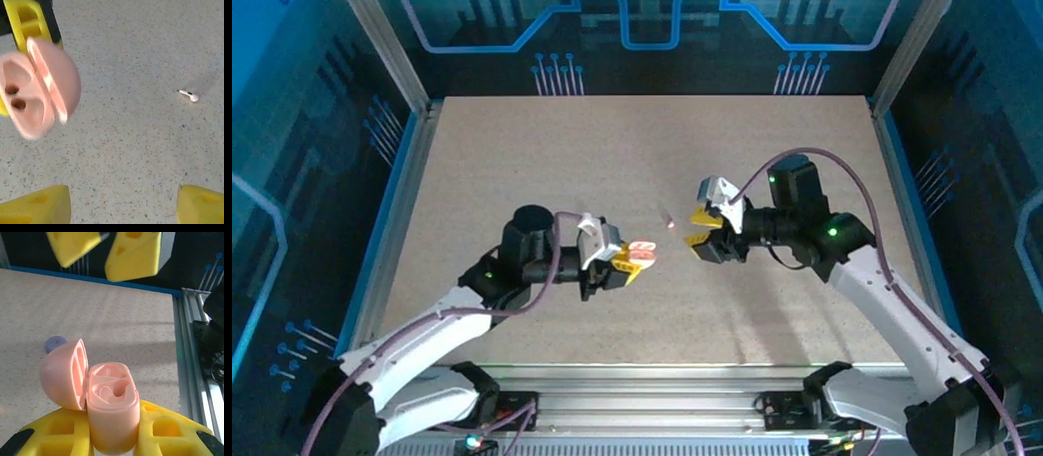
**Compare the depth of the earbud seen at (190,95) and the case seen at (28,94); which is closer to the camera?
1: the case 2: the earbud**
1

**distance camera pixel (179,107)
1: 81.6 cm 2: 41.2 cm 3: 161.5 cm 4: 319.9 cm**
2

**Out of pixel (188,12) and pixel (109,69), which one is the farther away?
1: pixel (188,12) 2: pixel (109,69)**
1

